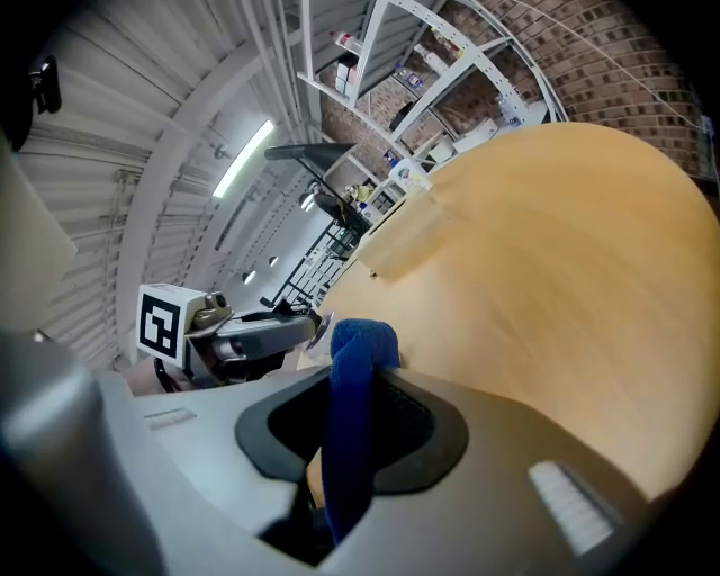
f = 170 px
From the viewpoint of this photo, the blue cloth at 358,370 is 8.3 centimeters away.
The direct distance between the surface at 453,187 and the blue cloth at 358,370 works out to 49.7 centimeters.
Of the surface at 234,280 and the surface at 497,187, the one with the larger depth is the surface at 234,280.
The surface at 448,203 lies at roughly 36.1 centimeters from the camera.
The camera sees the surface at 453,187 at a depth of 38.3 centimeters.
